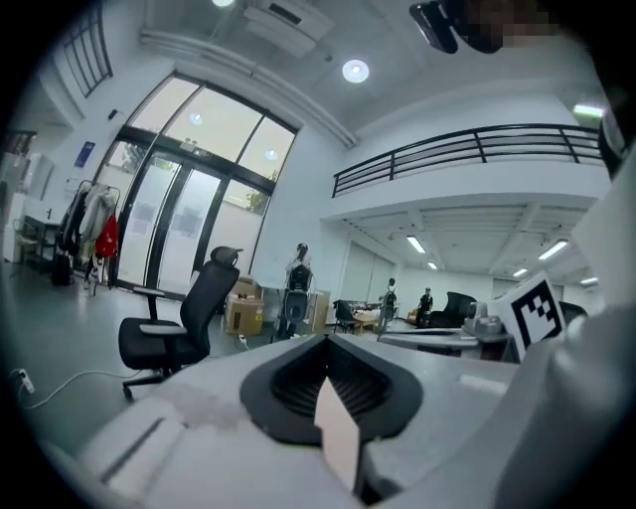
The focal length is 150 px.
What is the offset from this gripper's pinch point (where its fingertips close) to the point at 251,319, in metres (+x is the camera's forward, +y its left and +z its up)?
(1.719, 0.955, -0.770)

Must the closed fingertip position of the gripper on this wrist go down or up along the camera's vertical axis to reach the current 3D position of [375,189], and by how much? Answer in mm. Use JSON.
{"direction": "up", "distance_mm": 1226}

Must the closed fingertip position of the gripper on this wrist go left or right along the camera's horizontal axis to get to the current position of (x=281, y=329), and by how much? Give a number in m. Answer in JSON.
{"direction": "left", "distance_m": 0.601}

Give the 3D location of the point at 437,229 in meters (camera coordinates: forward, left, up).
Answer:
(2.597, -2.364, 0.606)

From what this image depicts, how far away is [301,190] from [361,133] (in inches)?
85.51

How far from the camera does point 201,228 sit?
2.12 m

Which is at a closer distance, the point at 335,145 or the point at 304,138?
the point at 304,138

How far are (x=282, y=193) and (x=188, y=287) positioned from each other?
8.070 feet

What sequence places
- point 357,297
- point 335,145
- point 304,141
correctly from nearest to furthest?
point 304,141, point 335,145, point 357,297

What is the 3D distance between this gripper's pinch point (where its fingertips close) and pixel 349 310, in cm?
346.8

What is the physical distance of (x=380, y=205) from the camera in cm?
220.2

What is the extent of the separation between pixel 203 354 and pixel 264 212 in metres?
2.64

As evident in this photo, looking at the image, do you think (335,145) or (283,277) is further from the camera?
(335,145)

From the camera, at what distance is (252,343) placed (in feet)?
5.34

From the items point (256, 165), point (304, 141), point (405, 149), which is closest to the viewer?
point (405, 149)

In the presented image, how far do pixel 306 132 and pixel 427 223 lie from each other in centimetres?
336.6

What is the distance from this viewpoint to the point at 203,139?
184.3 centimetres

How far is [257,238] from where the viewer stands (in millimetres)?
2736

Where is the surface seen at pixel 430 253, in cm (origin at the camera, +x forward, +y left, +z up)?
(391.5, -324.7, 16.9)

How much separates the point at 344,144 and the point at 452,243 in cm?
370.6

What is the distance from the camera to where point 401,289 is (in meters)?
5.32

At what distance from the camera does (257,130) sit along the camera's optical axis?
2441 mm

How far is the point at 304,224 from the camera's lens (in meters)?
3.08

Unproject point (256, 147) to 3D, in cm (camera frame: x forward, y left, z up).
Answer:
(249.6, 133.0, 226.4)

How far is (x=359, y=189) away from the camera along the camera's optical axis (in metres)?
2.59

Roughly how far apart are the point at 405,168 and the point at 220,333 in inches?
146.56

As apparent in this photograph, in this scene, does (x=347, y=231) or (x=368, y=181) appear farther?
(x=347, y=231)
